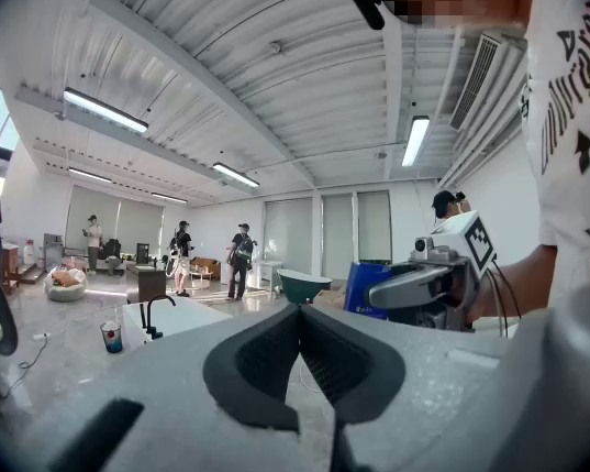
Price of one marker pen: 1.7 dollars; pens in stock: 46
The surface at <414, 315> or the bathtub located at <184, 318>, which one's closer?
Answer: Closer: the surface at <414, 315>
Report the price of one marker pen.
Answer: One marker pen costs 1.7 dollars.
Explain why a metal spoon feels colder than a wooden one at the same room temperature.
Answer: Metal conducts heat away from your hand faster than wood does.
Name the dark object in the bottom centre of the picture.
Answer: Black gripper fingers
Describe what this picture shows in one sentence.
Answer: A wide-angle view from a gripper shows a bright white room with a corrugated ceiling, several people in dark caps, and assorted furniture and fixtures.
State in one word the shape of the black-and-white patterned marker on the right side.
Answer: Square
